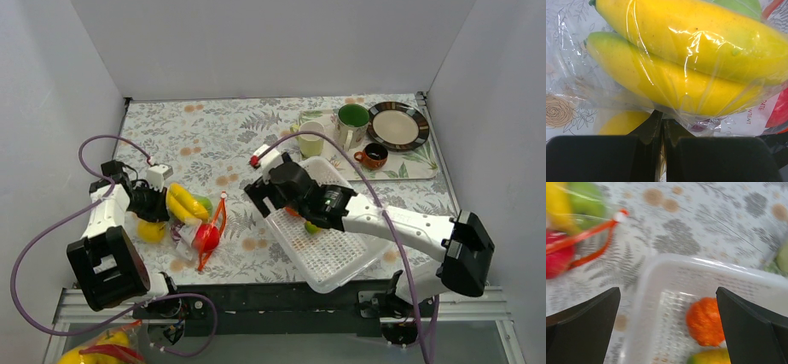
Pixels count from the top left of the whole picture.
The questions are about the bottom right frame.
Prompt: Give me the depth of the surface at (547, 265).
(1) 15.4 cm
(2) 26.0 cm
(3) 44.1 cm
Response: 2

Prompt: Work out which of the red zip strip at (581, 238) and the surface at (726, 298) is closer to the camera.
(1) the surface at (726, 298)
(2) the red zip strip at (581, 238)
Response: 1

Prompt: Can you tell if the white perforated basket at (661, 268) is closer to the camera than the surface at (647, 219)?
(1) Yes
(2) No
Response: 1

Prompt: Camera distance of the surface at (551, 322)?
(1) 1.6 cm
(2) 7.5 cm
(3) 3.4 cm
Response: 2

